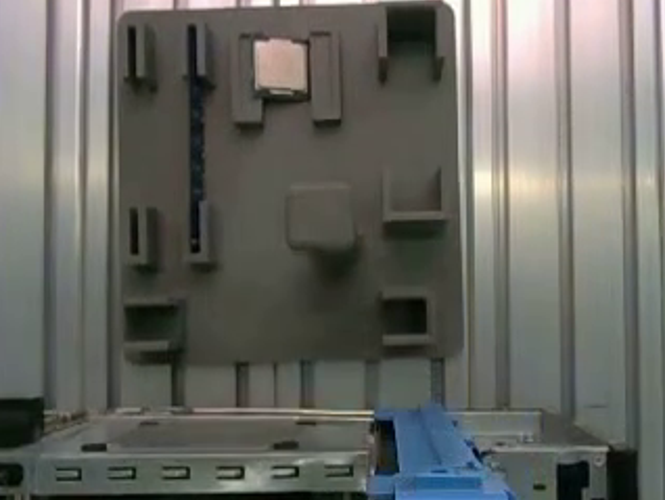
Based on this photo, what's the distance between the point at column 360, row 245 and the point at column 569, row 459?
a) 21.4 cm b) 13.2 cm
a
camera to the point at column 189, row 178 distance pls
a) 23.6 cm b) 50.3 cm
b
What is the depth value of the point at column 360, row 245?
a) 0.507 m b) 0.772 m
a
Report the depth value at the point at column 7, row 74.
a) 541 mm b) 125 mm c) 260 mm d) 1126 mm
a
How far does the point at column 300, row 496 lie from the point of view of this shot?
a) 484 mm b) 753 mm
a
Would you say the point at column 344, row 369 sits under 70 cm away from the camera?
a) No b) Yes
b
